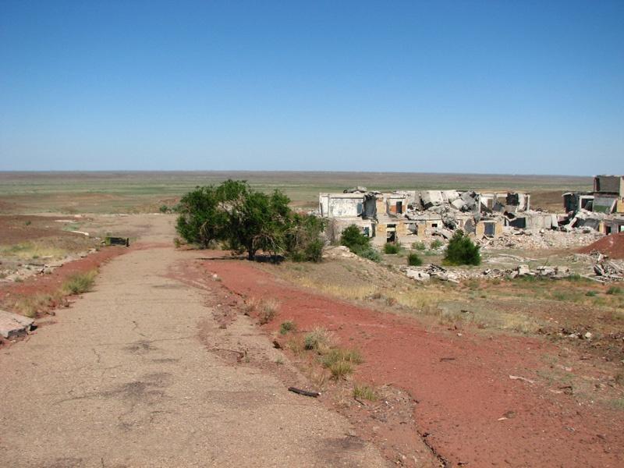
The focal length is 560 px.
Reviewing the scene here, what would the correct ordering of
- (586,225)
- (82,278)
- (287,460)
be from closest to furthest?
(287,460)
(82,278)
(586,225)

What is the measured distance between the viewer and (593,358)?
13516 mm

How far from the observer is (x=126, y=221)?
67.6 metres

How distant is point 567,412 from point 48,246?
3529 centimetres

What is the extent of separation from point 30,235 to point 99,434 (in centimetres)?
4087

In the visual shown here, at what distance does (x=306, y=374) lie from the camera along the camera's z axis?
36.0ft

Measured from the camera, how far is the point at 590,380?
11297mm

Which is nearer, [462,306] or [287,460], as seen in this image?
[287,460]

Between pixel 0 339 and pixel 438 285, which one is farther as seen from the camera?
pixel 438 285

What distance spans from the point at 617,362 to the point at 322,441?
8.87m

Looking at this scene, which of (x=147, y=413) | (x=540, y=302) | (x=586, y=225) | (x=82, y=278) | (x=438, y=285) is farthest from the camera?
(x=586, y=225)

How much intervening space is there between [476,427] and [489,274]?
1123 inches

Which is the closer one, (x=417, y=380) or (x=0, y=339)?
(x=417, y=380)

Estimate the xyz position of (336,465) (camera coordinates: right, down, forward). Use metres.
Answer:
(0.32, 2.97, 7.20)

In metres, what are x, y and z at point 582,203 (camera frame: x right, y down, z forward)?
(32.70, -3.63, 67.81)

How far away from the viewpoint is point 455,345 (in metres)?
13.3

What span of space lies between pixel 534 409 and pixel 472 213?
2061 inches

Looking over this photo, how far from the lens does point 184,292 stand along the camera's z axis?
19938 millimetres

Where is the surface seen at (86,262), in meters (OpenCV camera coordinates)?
(-11.24, 1.42, 27.89)

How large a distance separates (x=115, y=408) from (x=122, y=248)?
1252 inches

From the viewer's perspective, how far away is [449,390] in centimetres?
1005

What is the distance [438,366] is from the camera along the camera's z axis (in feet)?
37.6

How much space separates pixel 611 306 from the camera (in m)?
25.0
